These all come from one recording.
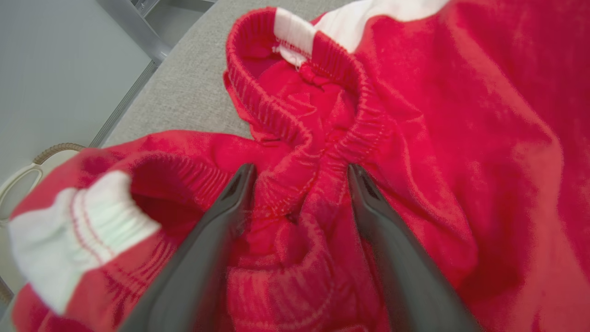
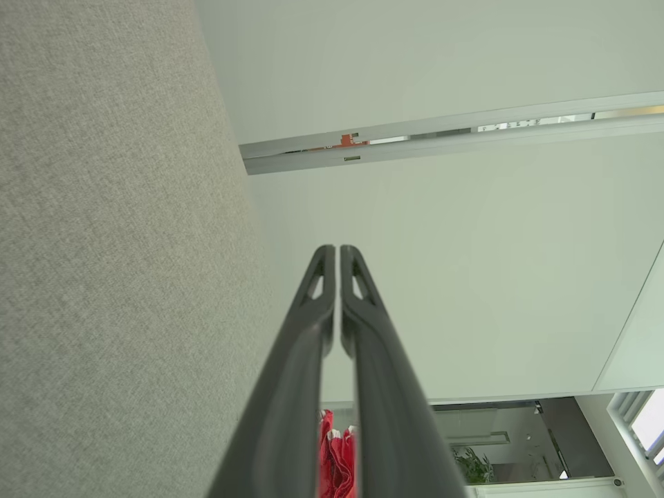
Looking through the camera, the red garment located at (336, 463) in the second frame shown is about fifty-eight centimetres away.
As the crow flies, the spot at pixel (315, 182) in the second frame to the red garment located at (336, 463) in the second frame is fifty-five centimetres.
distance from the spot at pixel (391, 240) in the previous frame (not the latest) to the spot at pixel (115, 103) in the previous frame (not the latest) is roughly sixty-four centimetres
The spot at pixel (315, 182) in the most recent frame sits seventy-six centimetres from the camera.
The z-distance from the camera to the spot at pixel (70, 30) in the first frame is thirty-seven centimetres.
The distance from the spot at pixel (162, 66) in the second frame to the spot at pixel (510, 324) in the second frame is one hundred five centimetres.
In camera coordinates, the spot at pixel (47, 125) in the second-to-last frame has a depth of forty centimetres.
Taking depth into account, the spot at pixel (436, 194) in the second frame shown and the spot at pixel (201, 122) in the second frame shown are fifty-nine centimetres apart.
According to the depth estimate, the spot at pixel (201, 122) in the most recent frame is thirty centimetres from the camera.
